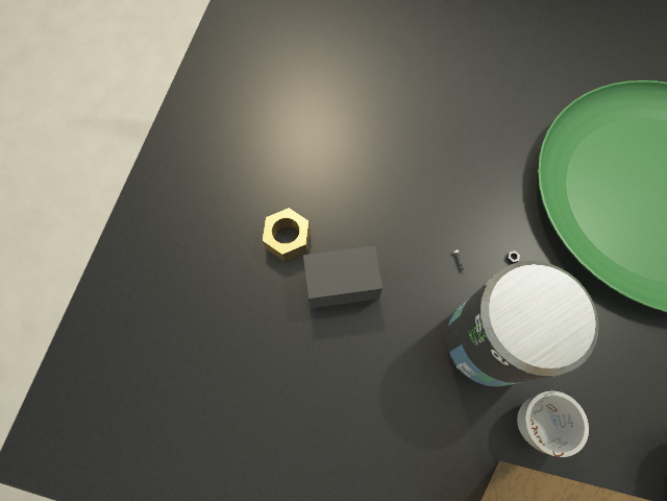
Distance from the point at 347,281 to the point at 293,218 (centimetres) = 8.0
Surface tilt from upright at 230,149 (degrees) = 90
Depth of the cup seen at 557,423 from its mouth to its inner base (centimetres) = 3.2
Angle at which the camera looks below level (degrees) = 70
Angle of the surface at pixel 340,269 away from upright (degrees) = 90
